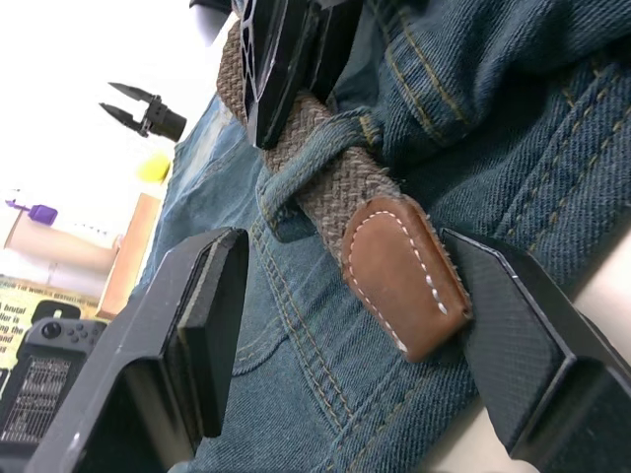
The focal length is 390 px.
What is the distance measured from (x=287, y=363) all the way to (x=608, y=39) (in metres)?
0.134

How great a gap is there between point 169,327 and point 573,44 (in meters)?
0.102

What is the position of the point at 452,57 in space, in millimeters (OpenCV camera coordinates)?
(35, -45, 98)

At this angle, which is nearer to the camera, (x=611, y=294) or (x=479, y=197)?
(x=611, y=294)

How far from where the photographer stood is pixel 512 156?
98 mm

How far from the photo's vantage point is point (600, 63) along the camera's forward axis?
0.086m

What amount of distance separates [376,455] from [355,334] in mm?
37

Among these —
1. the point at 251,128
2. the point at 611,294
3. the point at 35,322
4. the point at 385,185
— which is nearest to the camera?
the point at 611,294

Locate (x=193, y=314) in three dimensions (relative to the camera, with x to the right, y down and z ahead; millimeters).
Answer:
(-20, 13, 63)

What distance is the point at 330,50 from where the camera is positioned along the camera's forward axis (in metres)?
0.139

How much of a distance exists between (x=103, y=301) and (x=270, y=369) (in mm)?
440

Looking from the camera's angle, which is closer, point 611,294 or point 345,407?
point 611,294

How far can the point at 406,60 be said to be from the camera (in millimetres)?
110

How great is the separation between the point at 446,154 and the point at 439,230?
0.028m

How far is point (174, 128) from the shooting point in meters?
0.679

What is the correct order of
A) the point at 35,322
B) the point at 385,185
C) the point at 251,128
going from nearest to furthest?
the point at 385,185 < the point at 251,128 < the point at 35,322

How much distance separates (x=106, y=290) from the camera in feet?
1.694

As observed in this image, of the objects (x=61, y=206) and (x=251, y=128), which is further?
(x=61, y=206)

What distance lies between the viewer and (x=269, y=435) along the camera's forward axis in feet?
0.450

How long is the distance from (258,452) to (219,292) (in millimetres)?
94

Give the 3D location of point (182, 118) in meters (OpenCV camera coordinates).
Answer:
(-0.236, -0.208, 0.692)

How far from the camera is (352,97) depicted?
15.0 centimetres

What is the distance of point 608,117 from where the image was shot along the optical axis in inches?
3.26
